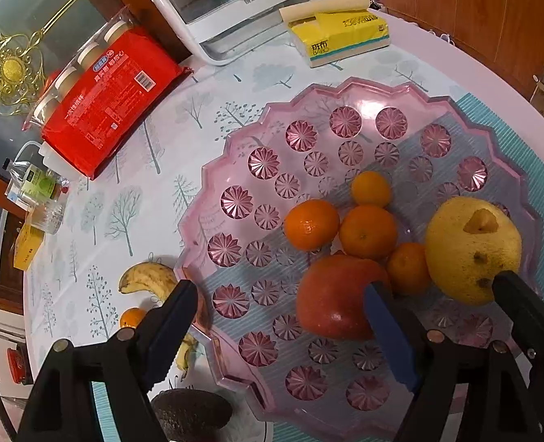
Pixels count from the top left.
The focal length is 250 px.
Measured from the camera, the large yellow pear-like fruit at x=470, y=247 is ten centimetres away.
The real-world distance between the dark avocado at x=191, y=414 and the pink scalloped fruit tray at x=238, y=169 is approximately twenty-two centimetres.
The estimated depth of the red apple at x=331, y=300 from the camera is fifteen centimetres.
